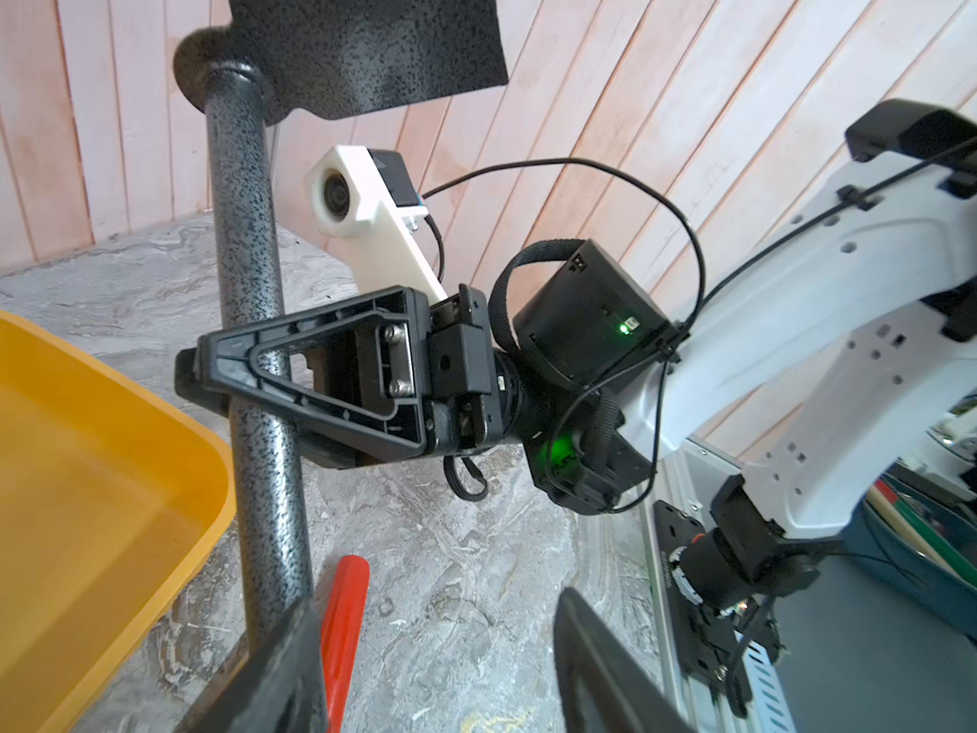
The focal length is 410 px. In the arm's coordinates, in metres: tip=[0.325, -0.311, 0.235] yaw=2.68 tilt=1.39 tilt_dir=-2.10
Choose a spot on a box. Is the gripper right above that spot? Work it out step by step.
Box: pixel (20, 477)
Spot straight below the gripper: below the image
Error right in the image ≈ -0.222 m
Error up in the image ≈ 0.133 m
Image right, in the arm's axes = (cos(yaw), sin(yaw)) = (cos(2.68), sin(2.68)) = (-0.895, 0.445)
Image up, in the arm's axes = (-sin(yaw), cos(yaw)) = (-0.445, -0.895)
Move = error right × image right + error up × image up = -0.222 × (-0.895, 0.445) + 0.133 × (-0.445, -0.895) = (0.140, -0.218) m
Target = tip + move = (0.325, -0.311) + (0.140, -0.218) = (0.465, -0.529) m
Distance to move = √(0.140² + (-0.218)²) = 0.259 m
Lined up (within 0.02 m)? 0.259 ≥ 0.02, so no
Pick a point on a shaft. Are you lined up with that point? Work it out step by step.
Shaft: pixel (248, 223)
Spot straight below the gripper: below the image
Error right in the image ≈ -0.075 m
Error up in the image ≈ 0.091 m
Image right, in the arm's axes = (cos(yaw), sin(yaw)) = (cos(2.68), sin(2.68)) = (-0.895, 0.445)
Image up, in the arm's axes = (-sin(yaw), cos(yaw)) = (-0.445, -0.895)
Move = error right × image right + error up × image up = -0.075 × (-0.895, 0.445) + 0.091 × (-0.445, -0.895) = (0.027, -0.115) m
Target = tip + move = (0.325, -0.311) + (0.027, -0.115) = (0.352, -0.426) m
Distance to move = √(0.027² + (-0.115)²) = 0.118 m
Lined up (within 0.02 m)? 0.118 ≥ 0.02, so no
